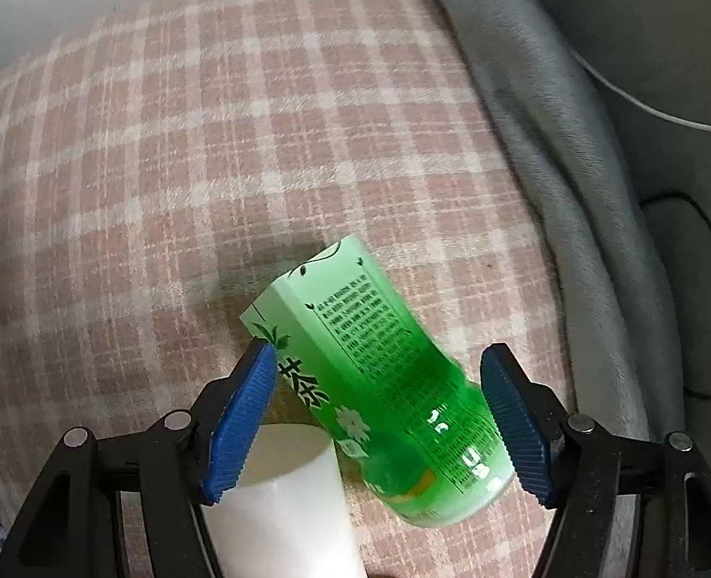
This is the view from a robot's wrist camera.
The image puts the spot at pixel (80, 334) at a depth of 155 millimetres.
The distance from the camera to the green cup seen at (373, 384) is 120 millimetres.
Measured from the camera, the spot at pixel (343, 162) is 187 millimetres away.
The plaid cloth seen at (191, 142) appears at a camera distance of 176 millimetres.
The cream cup seen at (288, 536) has a depth from the camera of 102 millimetres.
